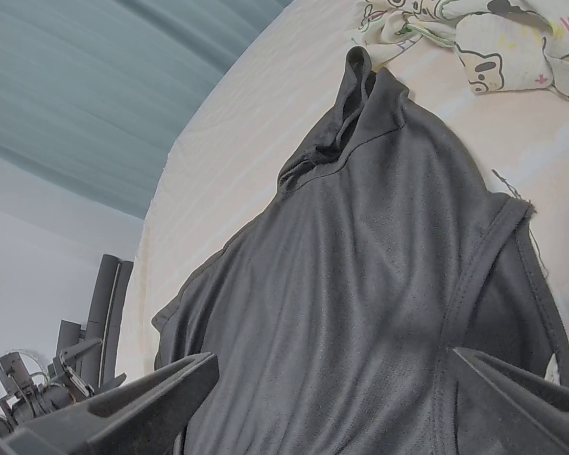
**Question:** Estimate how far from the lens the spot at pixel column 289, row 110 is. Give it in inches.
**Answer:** 14.4 in

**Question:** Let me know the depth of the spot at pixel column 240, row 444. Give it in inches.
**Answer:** 8.0 in

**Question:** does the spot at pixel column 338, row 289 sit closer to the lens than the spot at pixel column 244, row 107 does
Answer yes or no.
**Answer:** yes

